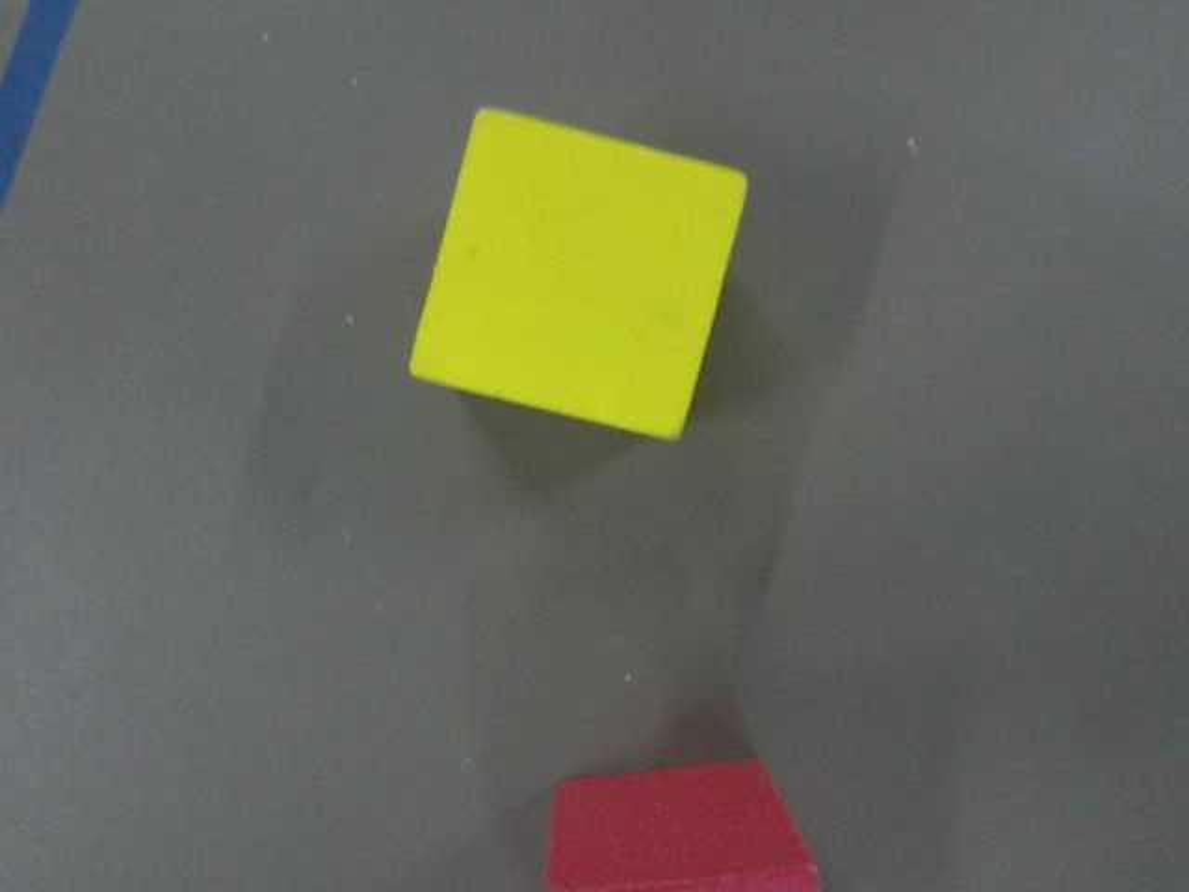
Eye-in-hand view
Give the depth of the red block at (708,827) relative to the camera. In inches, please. Its depth is about 6.9 in.
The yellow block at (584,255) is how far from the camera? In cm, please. 15.0 cm or so.
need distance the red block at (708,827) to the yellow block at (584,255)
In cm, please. About 11.6 cm, straight-line.
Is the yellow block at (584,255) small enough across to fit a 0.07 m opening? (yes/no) yes
